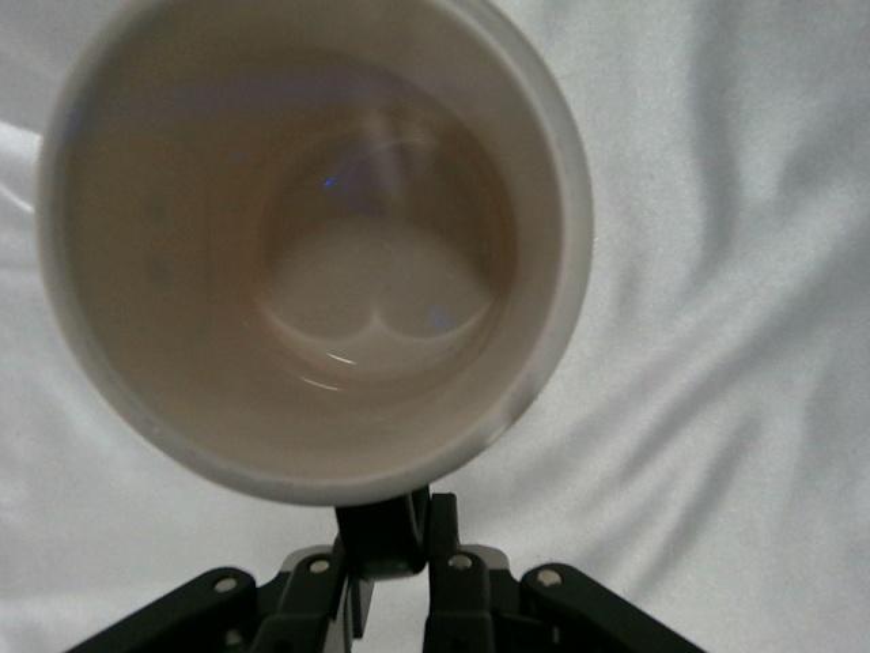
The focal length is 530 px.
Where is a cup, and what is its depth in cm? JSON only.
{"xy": [316, 207], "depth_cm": 16.2}
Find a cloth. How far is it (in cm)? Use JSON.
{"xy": [687, 463], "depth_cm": 18.9}
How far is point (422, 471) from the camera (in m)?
0.103
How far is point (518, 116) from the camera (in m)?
0.163
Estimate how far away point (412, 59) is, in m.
0.125
